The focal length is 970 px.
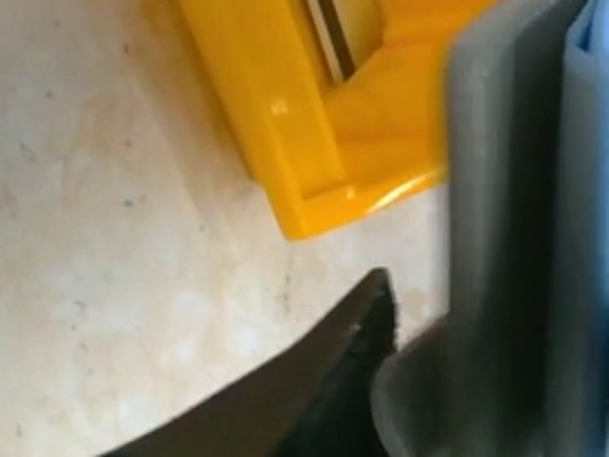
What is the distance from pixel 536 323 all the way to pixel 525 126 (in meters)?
0.028

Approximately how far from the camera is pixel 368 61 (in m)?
0.447

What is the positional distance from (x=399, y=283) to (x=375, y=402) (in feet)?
1.224

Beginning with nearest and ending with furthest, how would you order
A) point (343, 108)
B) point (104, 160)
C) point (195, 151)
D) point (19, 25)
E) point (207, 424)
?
point (207, 424), point (19, 25), point (104, 160), point (195, 151), point (343, 108)

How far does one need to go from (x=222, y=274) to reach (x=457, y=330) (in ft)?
0.797

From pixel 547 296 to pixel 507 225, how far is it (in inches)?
0.59

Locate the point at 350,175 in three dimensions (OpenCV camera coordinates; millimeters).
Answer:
(18, -19, 352)

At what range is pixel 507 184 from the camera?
0.119 meters

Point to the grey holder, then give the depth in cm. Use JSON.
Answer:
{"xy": [504, 162], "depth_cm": 11.8}

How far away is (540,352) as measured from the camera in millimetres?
132

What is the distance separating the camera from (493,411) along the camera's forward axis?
0.127 m

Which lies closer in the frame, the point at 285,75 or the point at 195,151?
the point at 285,75

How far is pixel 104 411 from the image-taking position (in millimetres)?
309

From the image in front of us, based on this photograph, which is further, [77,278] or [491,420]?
[77,278]

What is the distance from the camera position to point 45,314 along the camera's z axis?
29.4cm

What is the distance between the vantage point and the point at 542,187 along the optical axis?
0.125 meters

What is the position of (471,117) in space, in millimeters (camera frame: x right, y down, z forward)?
(20, -13, 114)

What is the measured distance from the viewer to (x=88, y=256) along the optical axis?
1.009 ft
